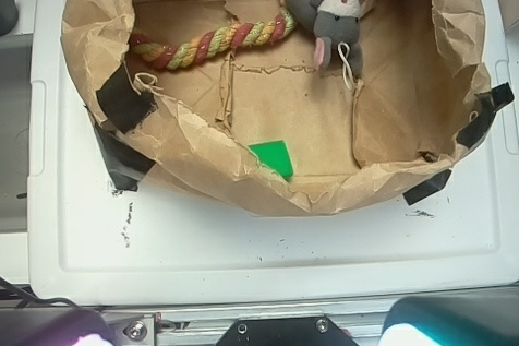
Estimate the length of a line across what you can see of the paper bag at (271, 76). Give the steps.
True size ≈ 22.2 cm
Opposite edges: (72, 76), (487, 76)
Apparent size = 487 - 72 = 415 px
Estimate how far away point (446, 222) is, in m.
0.284
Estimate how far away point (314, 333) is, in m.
0.265
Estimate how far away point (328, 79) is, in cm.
30.3
